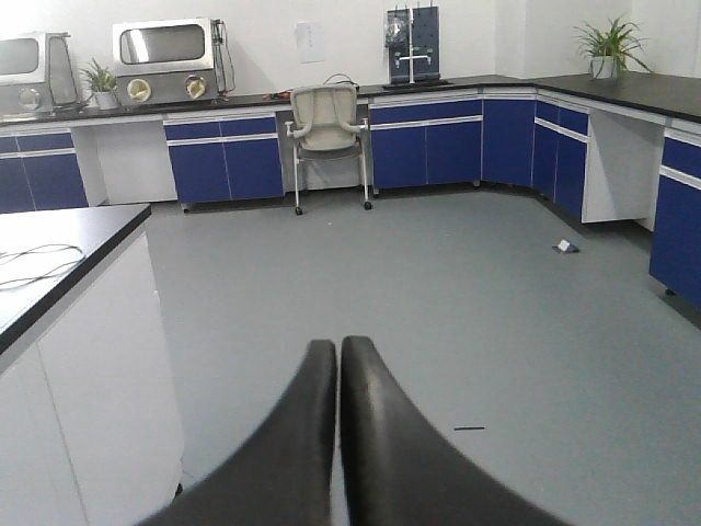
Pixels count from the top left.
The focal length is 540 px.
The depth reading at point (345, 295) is 2.45m.
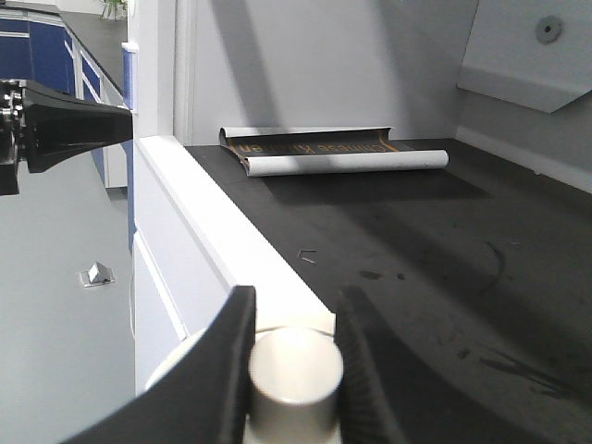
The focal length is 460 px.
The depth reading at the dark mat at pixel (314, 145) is 0.97m.
